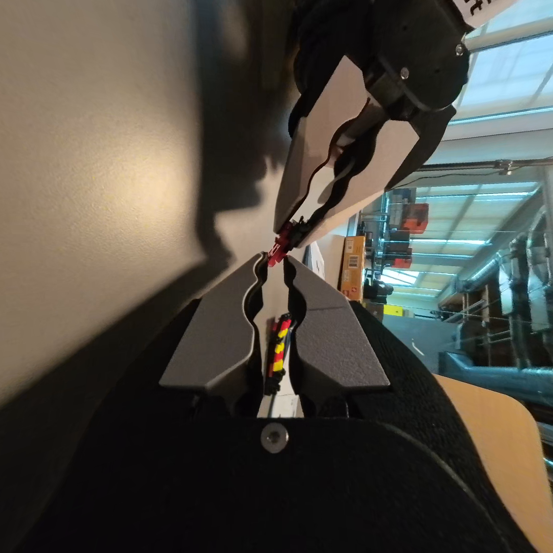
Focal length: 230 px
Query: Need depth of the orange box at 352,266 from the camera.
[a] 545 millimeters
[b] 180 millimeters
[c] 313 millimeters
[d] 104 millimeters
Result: [a] 545 millimeters
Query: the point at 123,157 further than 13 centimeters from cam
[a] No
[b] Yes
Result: [a] No
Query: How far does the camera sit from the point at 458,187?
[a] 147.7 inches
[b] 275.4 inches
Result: [a] 147.7 inches
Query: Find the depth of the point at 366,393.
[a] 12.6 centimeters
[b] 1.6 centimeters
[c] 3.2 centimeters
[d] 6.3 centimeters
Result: [d] 6.3 centimeters
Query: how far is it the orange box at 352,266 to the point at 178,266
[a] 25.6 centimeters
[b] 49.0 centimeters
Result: [b] 49.0 centimeters
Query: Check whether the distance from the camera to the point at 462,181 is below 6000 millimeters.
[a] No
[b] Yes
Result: [b] Yes
